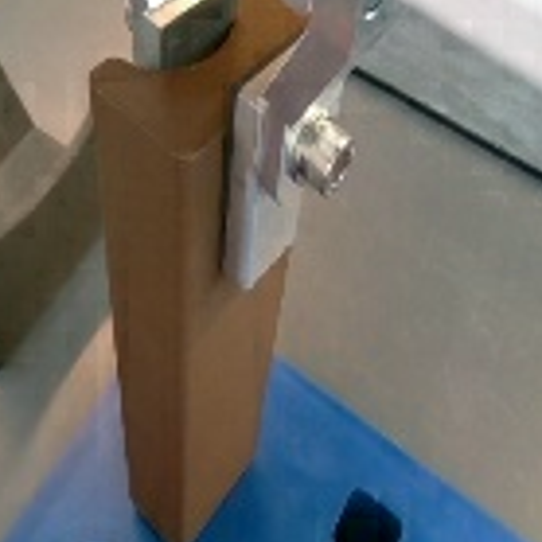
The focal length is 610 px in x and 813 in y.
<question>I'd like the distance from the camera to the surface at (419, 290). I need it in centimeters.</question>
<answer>About 37.6 cm.</answer>
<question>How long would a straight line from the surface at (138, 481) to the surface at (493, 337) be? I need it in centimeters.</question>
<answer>Around 23.0 cm, point to point.</answer>
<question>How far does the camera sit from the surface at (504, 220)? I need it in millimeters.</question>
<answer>I'd say 412 mm.</answer>
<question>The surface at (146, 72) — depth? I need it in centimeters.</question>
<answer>Around 13.3 cm.</answer>
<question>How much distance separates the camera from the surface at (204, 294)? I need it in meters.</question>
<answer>Close to 0.153 m.</answer>
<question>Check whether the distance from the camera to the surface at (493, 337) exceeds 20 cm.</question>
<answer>yes</answer>
